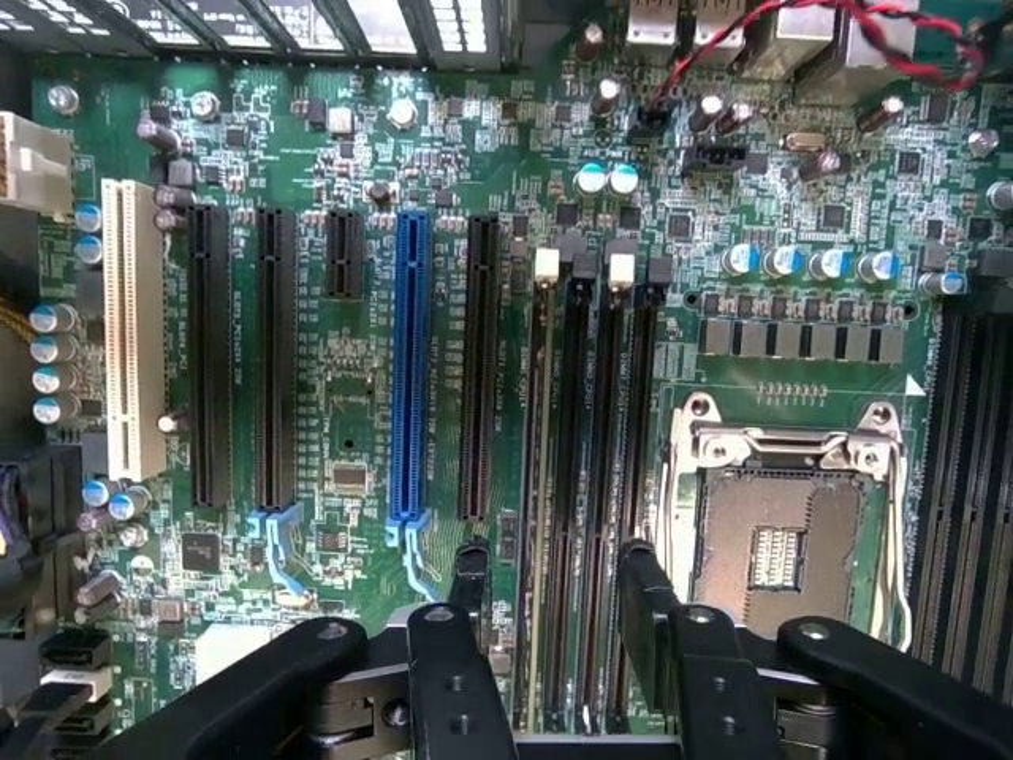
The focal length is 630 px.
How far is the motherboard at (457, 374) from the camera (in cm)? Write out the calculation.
Physical size ≈ 26.9 cm
Edge pixels: (43, 374), (933, 374)
Size in pixels = 933 − 43 = 890 px
Depth = focal length × physical size / size in pixels = 630 × 26.9 / 890 = 19.0 cm
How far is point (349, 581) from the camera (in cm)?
19.9
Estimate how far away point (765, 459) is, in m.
0.191
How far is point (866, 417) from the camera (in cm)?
19.1
